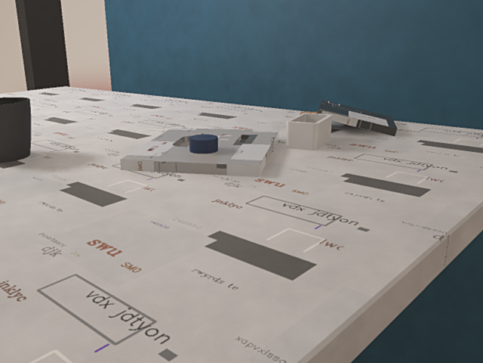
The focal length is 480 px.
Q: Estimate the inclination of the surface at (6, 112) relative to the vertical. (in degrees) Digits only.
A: 3
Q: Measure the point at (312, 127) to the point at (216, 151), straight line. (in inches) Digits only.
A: 5
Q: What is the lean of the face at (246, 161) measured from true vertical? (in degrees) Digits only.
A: 89
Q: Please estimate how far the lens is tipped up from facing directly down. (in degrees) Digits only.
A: 73
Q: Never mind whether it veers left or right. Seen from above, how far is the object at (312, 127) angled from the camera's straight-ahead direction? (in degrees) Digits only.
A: 25
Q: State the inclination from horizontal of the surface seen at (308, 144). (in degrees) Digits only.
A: 90
